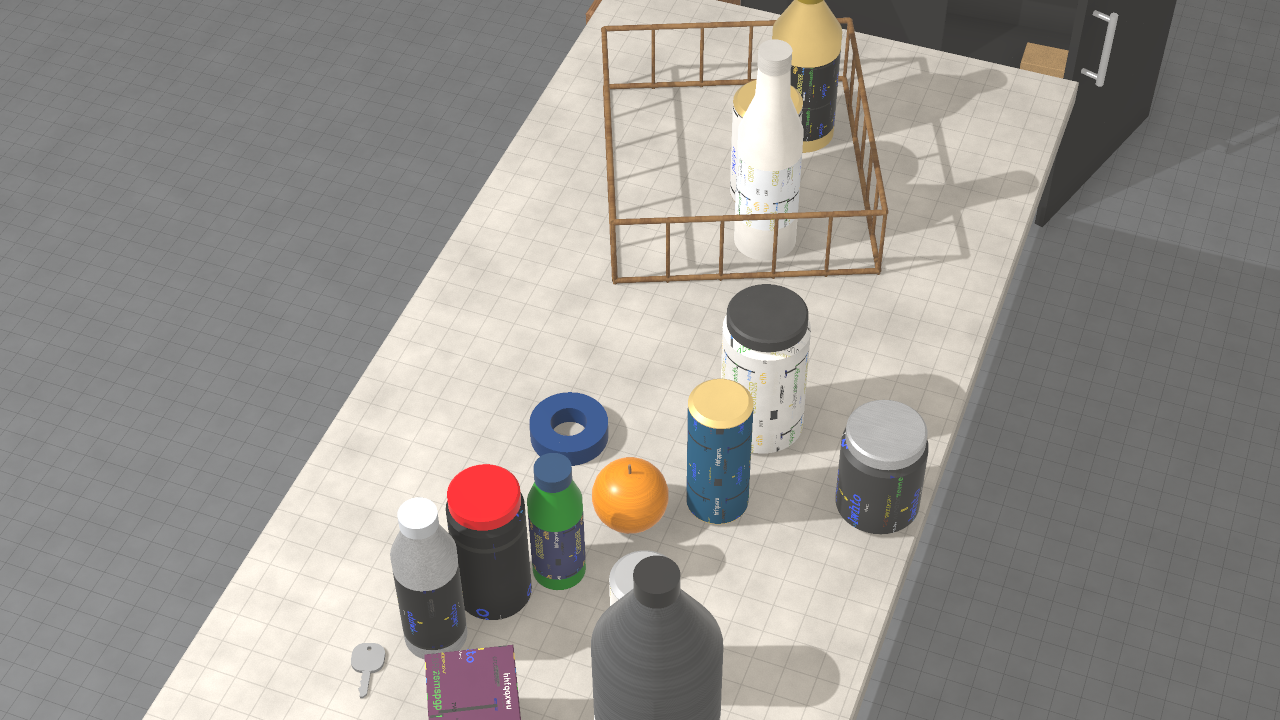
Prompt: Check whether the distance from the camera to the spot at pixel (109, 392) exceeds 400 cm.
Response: no

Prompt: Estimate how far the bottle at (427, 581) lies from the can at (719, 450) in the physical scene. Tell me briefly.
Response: From the can at (719, 450) to the bottle at (427, 581) it is 26 cm.

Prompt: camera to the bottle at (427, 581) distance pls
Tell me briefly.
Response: The bottle at (427, 581) appears at a camera distance of 147 cm.

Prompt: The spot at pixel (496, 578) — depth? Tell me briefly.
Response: The spot at pixel (496, 578) has a depth from the camera of 153 cm.

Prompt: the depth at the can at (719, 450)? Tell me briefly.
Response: Measured from the camera, the can at (719, 450) is 156 cm away.

